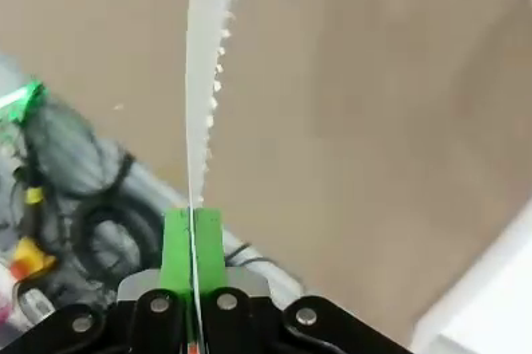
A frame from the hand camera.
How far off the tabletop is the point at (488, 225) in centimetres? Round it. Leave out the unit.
0
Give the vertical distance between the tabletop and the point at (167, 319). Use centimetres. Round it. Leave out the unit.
39
